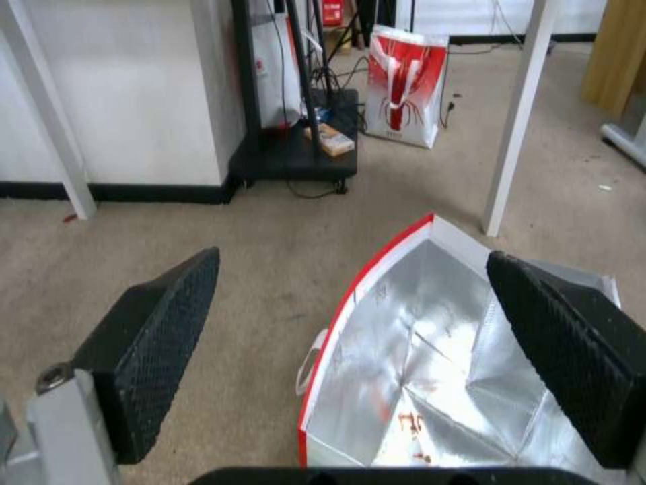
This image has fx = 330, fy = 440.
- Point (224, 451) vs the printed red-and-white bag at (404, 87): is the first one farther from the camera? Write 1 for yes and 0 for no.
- 0
